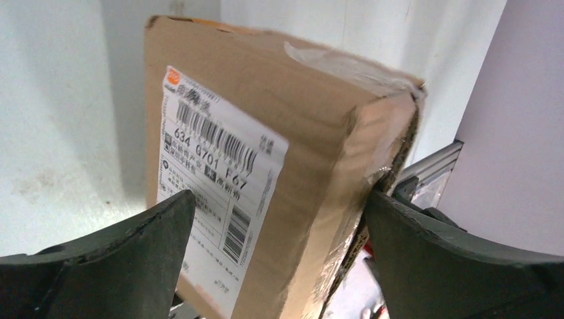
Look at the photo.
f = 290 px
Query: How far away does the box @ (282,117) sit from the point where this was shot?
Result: about 4.5 in
